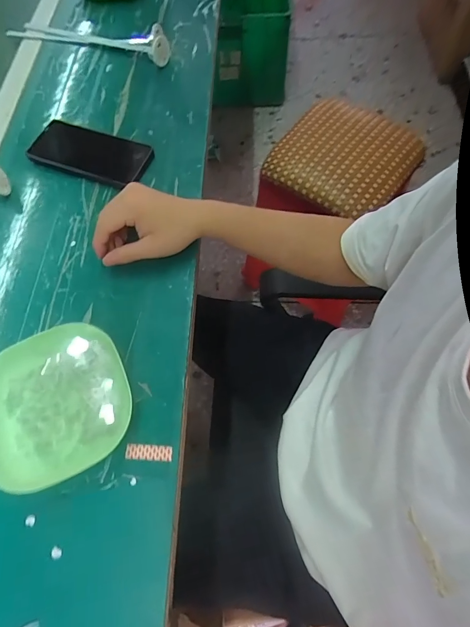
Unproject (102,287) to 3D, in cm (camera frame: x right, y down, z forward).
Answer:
(-15.5, -3.0, 41.5)

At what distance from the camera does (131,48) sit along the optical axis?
58.7 cm

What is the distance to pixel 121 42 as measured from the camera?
0.585 meters

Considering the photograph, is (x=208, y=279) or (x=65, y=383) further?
(x=208, y=279)

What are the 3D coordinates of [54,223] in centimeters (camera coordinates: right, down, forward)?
(-23.2, -11.5, 45.8)

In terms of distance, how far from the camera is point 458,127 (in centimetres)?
154.8

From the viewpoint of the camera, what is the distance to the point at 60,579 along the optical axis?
1.003ft

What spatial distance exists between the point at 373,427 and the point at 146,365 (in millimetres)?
244

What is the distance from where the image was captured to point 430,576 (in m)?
0.252

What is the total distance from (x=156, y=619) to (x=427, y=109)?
199.0 centimetres

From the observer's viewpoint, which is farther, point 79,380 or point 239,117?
point 239,117

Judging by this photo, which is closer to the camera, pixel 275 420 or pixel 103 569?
pixel 103 569

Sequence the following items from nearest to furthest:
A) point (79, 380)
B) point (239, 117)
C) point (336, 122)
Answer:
point (79, 380), point (336, 122), point (239, 117)

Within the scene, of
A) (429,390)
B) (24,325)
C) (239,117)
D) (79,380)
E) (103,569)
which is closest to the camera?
(429,390)

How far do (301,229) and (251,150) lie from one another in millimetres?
1242

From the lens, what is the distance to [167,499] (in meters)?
0.327

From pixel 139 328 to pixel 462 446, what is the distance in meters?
0.314

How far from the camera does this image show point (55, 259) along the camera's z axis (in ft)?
1.432

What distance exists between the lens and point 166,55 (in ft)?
1.890

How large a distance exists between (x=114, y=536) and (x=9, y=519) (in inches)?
3.82

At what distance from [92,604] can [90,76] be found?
2.293ft

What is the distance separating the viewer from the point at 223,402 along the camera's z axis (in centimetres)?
69.6

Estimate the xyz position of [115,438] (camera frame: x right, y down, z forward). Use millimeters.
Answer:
(-113, 118, 336)
